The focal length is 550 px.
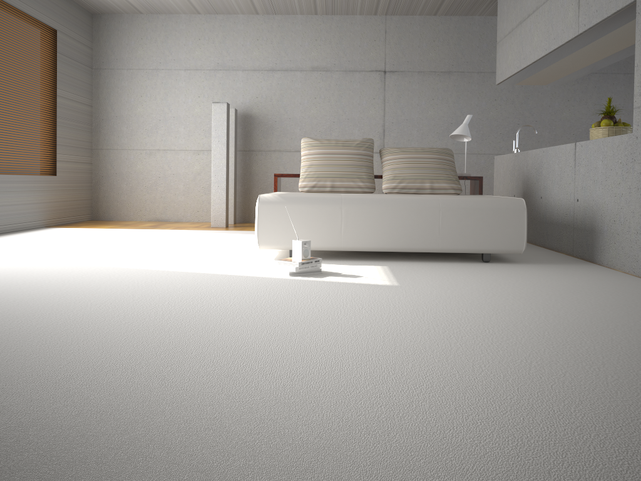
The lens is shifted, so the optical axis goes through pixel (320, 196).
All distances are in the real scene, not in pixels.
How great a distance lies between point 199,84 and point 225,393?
7.30 metres

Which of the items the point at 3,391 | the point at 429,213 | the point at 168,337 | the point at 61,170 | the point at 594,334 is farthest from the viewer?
the point at 61,170

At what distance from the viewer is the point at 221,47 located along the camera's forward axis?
27.4ft

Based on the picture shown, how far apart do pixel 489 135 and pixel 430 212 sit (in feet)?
14.4

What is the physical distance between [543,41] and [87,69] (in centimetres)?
631

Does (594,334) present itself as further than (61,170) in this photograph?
No

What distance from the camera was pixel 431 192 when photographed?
5527 mm

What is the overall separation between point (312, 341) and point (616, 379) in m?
1.06

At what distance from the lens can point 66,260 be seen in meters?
4.26

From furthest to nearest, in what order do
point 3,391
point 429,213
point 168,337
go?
1. point 429,213
2. point 168,337
3. point 3,391

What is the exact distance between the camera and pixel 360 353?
2.02 metres

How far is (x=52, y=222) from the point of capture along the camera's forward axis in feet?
23.9

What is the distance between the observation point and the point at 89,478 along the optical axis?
1154mm

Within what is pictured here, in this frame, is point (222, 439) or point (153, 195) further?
point (153, 195)

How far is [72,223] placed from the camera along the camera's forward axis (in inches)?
305

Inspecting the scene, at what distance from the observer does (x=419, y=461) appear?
4.08 feet

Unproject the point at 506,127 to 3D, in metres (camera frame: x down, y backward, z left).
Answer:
(-1.03, -8.28, -2.79)

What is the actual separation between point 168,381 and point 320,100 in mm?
6947

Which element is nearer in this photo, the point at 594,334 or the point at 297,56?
the point at 594,334

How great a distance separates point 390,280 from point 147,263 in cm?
185

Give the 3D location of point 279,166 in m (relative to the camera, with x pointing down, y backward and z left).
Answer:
(-0.44, -8.39, 0.62)

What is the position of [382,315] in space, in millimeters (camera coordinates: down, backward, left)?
(564, -2606, -290)

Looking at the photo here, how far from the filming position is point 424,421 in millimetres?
1451
